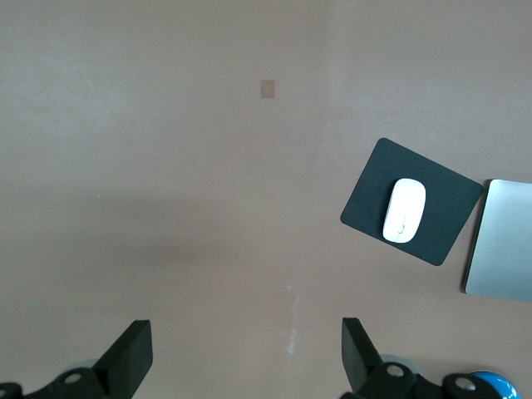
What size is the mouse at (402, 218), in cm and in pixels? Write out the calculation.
Real size ~ 10.9 cm
Opposite edges: (397, 242), (412, 180)
Size in the image = sqrt((412 - 397)**2 + (242 - 180)**2) = 64 px
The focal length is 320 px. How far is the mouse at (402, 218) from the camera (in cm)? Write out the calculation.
Distance from the camera = focal length * real size / size in the image = 320 * 10.9 / 64 = 54.5 cm
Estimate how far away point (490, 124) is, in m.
0.541
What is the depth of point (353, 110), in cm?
53.8
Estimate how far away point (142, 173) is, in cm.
55.5
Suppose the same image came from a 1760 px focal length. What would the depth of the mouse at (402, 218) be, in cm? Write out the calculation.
Distance from the camera = focal length * real size / size in the image = 1760 * 10.9 / 64 = 299.8 cm
